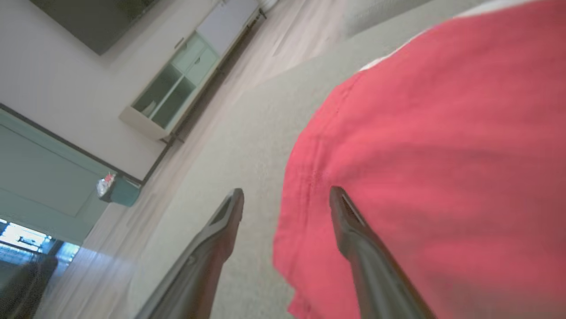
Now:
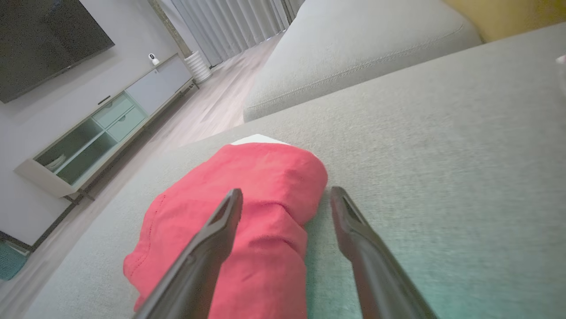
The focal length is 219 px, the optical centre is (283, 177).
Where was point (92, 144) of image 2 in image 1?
[175, 89]
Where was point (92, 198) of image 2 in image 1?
[182, 141]
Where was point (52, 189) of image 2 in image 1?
[149, 133]
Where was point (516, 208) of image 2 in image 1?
out of view
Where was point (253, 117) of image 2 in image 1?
[363, 26]
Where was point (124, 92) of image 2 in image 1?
[195, 32]
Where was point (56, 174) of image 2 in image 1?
[151, 119]
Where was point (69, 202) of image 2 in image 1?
[164, 144]
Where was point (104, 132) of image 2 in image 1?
[184, 76]
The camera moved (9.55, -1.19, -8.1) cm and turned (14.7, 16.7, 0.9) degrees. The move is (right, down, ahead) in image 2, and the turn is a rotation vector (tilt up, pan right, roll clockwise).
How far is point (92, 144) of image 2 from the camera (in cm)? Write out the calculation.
Match in image 1: (175, 89)
Lens distortion: too large to triangulate
Depth by eye ~ 178.5 cm
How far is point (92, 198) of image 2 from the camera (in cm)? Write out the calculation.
Match in image 1: (182, 141)
Lens distortion: too large to triangulate
Depth by eye ~ 170.3 cm
